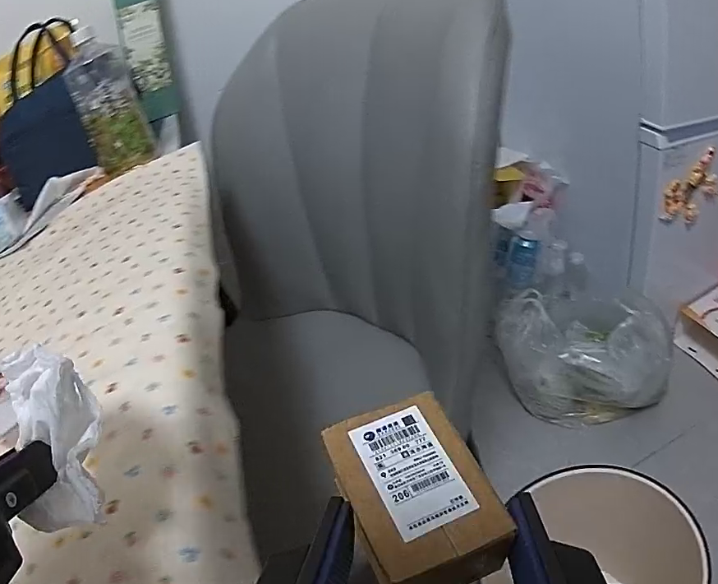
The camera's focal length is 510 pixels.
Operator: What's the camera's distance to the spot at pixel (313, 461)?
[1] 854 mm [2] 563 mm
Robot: [2] 563 mm
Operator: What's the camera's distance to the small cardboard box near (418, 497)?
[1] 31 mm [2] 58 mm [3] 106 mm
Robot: [3] 106 mm
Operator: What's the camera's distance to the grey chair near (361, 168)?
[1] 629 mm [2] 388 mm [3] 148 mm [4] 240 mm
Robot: [1] 629 mm
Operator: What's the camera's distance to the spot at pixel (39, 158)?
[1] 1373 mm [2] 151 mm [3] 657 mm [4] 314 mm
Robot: [3] 657 mm
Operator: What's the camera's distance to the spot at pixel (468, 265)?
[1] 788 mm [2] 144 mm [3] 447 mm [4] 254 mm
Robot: [3] 447 mm
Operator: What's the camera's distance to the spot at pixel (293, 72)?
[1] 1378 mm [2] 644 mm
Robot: [2] 644 mm
